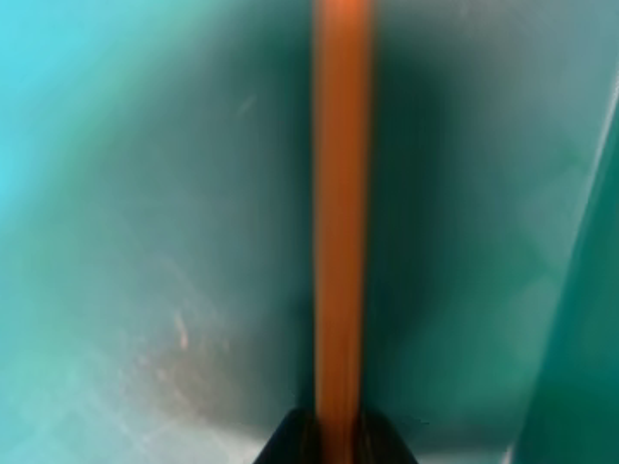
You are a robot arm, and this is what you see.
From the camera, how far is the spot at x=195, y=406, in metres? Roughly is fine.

0.10

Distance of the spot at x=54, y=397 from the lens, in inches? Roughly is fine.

4

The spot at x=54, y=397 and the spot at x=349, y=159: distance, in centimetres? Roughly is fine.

7

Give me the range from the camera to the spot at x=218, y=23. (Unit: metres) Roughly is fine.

0.08

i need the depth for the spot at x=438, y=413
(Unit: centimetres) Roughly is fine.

9

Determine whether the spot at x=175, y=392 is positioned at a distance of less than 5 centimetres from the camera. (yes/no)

no

